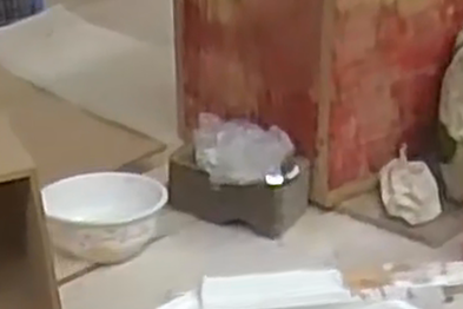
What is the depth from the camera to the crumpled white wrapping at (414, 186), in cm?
89.2
